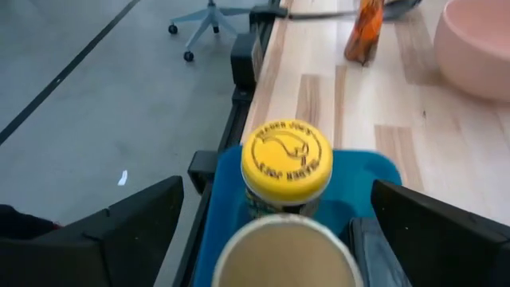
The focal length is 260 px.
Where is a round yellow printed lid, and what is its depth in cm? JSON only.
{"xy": [288, 159], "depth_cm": 13.4}
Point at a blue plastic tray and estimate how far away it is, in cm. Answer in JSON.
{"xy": [355, 179], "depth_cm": 19.6}
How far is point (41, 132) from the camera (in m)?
1.426
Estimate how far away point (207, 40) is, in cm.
188.3
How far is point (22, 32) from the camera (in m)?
2.053
